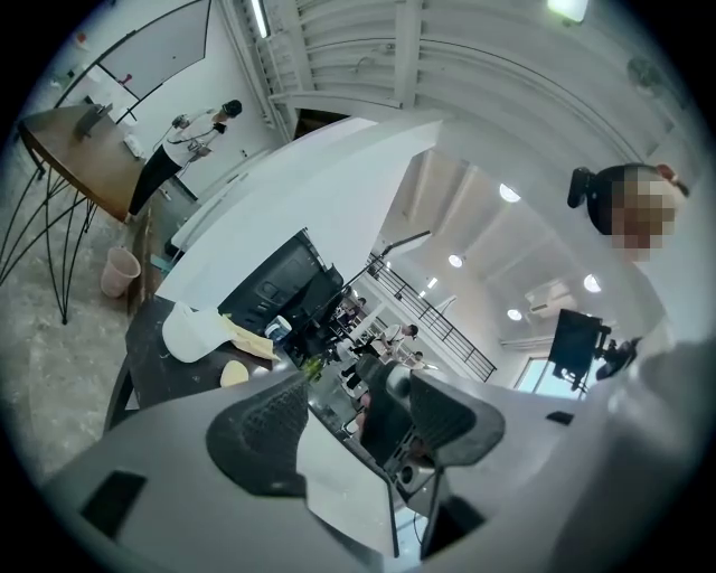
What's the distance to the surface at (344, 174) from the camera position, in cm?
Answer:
about 85.2 cm
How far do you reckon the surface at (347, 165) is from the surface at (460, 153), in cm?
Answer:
about 110.9 cm
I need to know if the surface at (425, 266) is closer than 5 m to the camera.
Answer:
no
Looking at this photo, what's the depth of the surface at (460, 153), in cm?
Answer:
about 112.4 cm
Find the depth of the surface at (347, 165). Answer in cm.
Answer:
about 81.9 cm
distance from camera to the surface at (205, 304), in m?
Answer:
about 0.728 m
